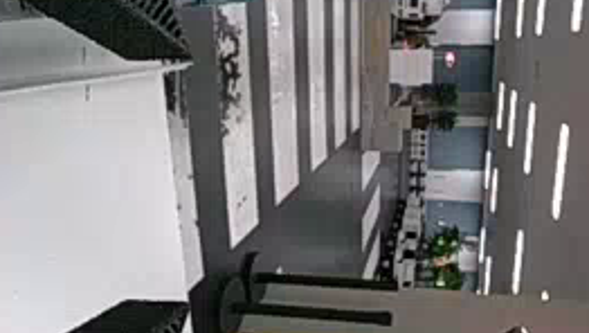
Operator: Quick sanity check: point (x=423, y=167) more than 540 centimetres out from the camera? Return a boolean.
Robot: True
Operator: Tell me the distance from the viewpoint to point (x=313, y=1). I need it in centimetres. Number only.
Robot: 408.8
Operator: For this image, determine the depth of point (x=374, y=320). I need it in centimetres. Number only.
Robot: 239.8
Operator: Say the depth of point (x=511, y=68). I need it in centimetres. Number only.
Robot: 1061.3
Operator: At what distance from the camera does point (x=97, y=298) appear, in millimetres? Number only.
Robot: 546
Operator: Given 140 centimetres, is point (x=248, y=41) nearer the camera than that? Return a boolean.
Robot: False
